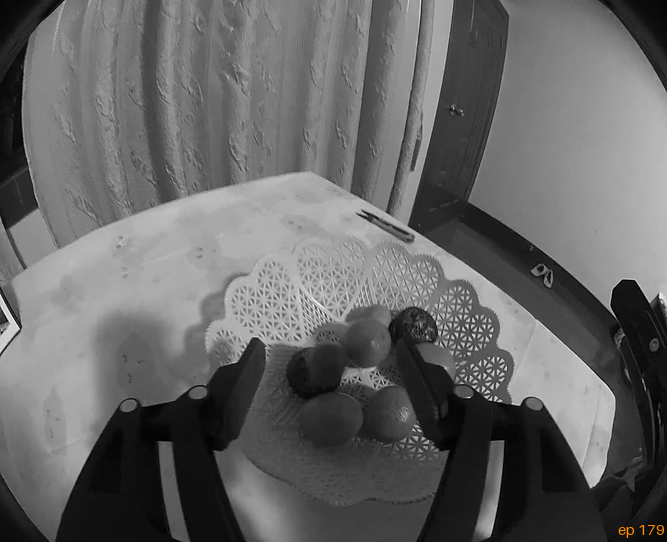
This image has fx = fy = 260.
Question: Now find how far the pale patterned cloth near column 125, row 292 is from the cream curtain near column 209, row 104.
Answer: 48.7 centimetres

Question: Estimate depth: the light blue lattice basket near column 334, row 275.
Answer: 24.0 centimetres

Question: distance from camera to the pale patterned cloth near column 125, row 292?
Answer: 22.3 centimetres

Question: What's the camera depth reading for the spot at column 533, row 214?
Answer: 164.2 centimetres

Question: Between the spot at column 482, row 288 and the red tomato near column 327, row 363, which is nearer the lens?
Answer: the red tomato near column 327, row 363

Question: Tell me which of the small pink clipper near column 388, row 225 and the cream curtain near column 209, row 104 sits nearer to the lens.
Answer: the small pink clipper

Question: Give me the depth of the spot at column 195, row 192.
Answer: 58.6 centimetres

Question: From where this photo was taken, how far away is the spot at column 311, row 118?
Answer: 61.3 centimetres

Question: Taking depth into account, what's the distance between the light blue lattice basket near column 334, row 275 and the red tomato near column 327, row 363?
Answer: 10.0 centimetres

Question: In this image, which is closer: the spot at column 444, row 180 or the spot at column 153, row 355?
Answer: the spot at column 153, row 355

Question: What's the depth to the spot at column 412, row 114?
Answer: 74.9 centimetres

